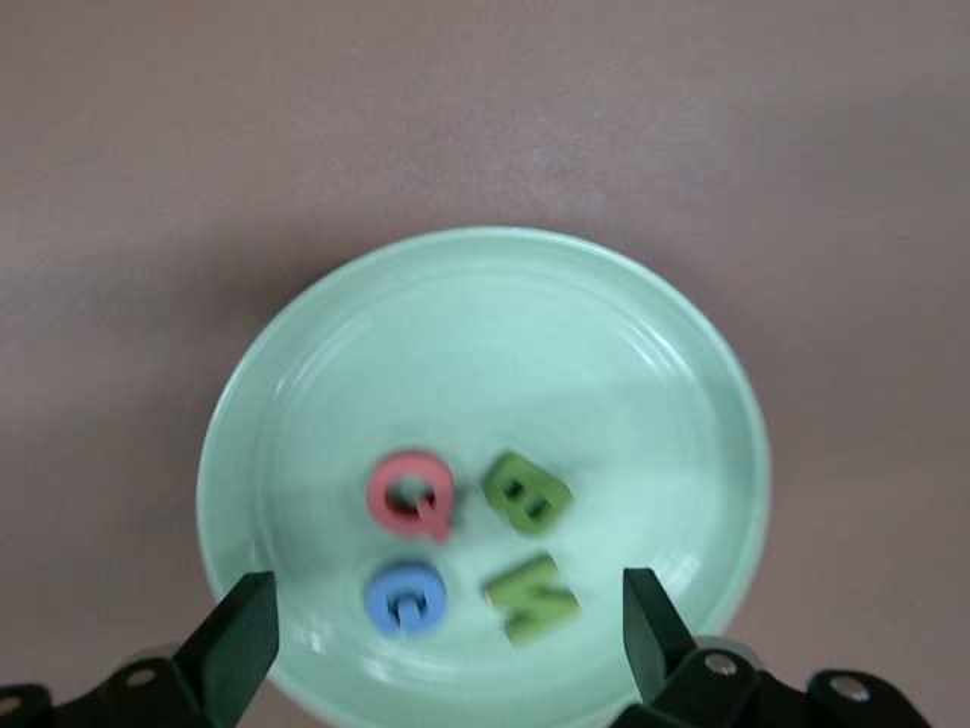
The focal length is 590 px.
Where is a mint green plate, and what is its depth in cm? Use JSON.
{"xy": [470, 345], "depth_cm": 21.2}
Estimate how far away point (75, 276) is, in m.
0.200
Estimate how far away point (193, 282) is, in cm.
20.3
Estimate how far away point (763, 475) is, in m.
0.206
